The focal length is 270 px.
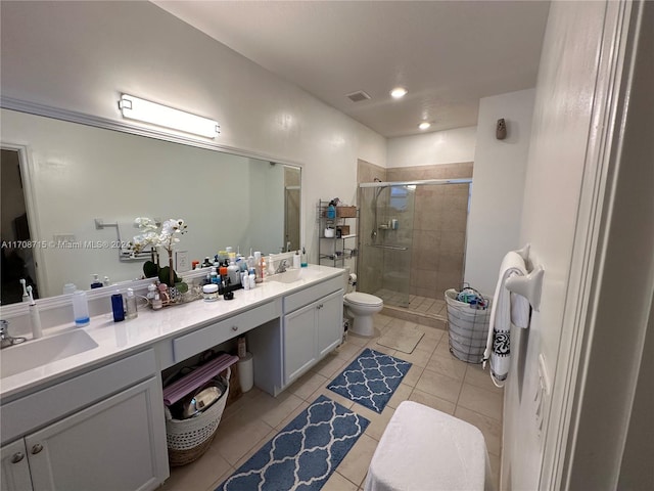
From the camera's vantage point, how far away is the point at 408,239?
3785 millimetres

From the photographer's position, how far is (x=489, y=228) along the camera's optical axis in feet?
9.04

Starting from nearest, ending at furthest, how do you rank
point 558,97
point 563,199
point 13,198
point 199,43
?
point 563,199, point 558,97, point 13,198, point 199,43

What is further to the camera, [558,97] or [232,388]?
[232,388]

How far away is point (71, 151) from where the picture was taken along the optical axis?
133 cm

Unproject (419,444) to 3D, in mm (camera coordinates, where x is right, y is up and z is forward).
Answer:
(376, -809, 1082)

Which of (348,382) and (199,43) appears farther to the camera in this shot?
(348,382)

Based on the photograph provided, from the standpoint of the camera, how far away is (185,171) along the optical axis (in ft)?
5.96

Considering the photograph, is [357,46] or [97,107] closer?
[97,107]

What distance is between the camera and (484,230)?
110 inches

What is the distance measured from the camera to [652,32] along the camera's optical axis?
10.7 inches

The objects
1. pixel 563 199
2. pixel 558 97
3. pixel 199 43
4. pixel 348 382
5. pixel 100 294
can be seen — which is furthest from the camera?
pixel 348 382

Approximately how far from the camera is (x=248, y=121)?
2125 millimetres

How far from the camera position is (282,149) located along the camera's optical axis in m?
2.42

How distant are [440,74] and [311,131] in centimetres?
125

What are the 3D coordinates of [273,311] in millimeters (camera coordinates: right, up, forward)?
(-373, -458, 1848)

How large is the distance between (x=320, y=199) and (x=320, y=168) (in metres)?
0.34

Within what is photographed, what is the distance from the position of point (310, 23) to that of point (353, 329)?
9.15 ft

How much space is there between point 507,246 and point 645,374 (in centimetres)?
282

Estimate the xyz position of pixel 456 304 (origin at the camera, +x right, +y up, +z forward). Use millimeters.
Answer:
(1236, -562, 2543)

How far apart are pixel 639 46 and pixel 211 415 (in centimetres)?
199

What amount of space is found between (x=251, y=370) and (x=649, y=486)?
2.18 meters

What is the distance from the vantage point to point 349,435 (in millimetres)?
1720
